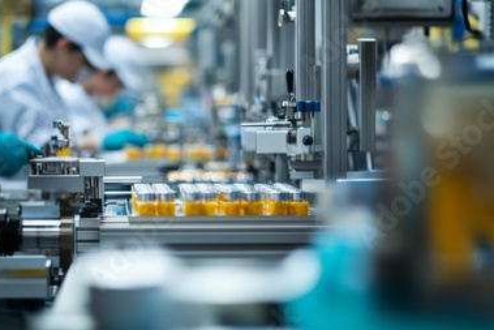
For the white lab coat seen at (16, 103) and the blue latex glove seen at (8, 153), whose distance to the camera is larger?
the white lab coat
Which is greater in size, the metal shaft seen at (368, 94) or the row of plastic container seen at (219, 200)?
the row of plastic container
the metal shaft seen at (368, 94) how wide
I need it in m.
roughly 0.05 meters
